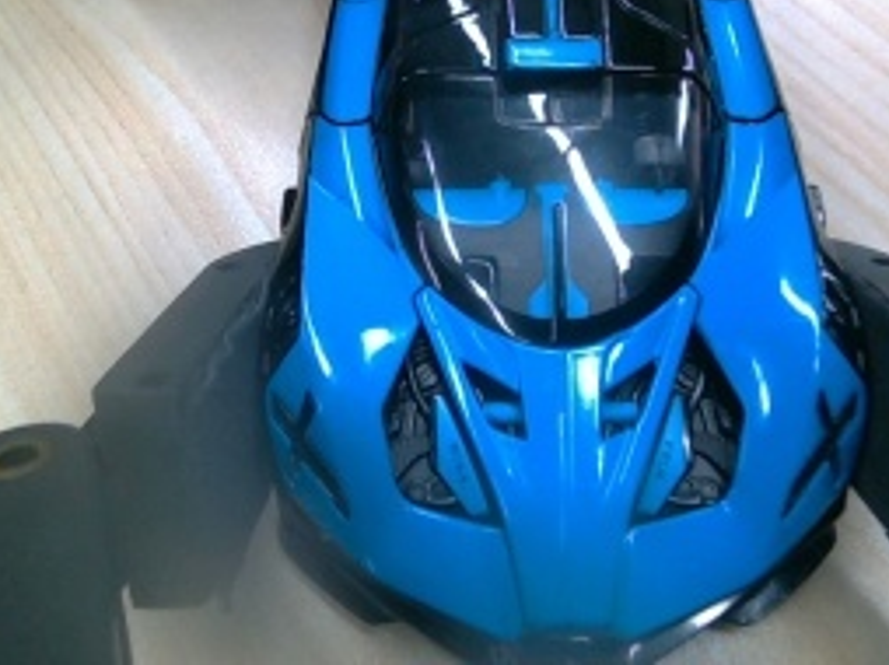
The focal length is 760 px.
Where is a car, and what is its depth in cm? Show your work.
Position in the image: (558, 362)
Edges: (281, 243), (820, 243)
Span in the image = 820 - 281 = 539 px
Physical span ≈ 5.6 cm
Distance = focal length · physical span / span in the image = 760 · 5.6 / 539 = 7.9 cm
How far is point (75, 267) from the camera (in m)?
0.117
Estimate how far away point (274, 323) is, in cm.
7.8
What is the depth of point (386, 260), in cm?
8.9
